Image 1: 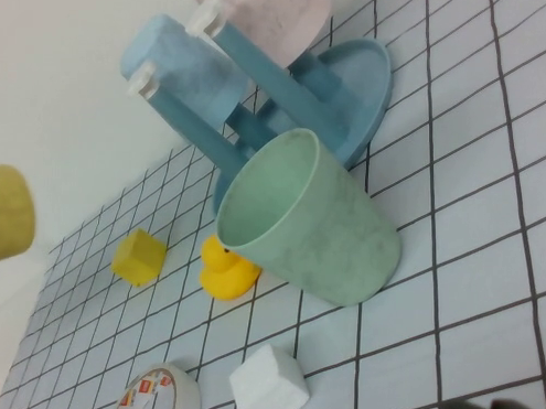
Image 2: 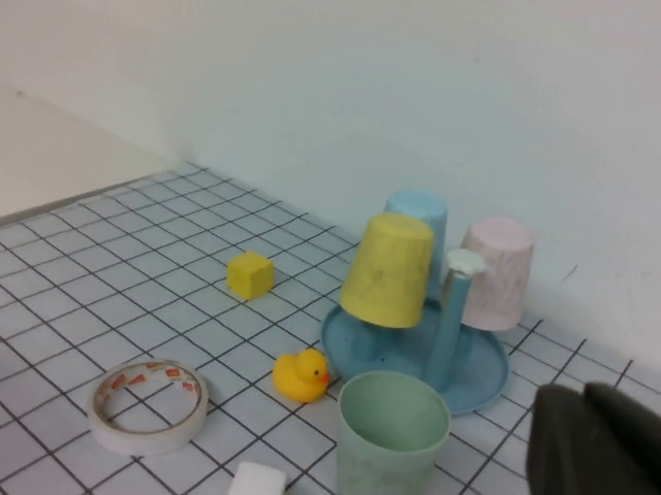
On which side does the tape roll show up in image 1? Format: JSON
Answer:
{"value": "left"}
